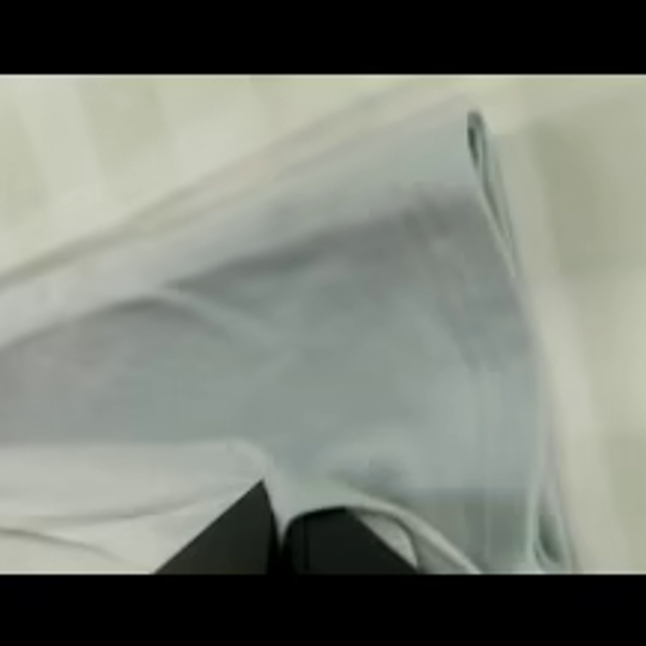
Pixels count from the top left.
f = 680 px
**Distance to the surface at (x=126, y=192) exceeds distance to the surface at (x=462, y=248) by how much?
[A] 1.4 cm
[B] 14.7 cm
[C] 6.7 cm
[D] 3.1 cm**
[C] 6.7 cm

**From this vantage point, how far off is the surface at (x=203, y=549)?
[A] 7.7 cm
[B] 13.8 cm**
[B] 13.8 cm

**How far is it from the surface at (x=519, y=340) over to the surface at (x=364, y=153)?
[A] 7.1 cm
[B] 14.0 cm**
[A] 7.1 cm

**Of the surface at (x=206, y=174) and the surface at (x=43, y=215), which has the smaller depth?
[A] the surface at (x=206, y=174)
[B] the surface at (x=43, y=215)**
[A] the surface at (x=206, y=174)

**What's the distance from my viewpoint to the surface at (x=364, y=153)?
[A] 12.7 cm
[B] 20.8 cm
[C] 7.8 cm
[D] 4.8 cm**
[B] 20.8 cm

**depth from camera for the surface at (x=519, y=340)
[A] 19.9 cm
[B] 10.8 cm
[C] 5.8 cm**
[A] 19.9 cm

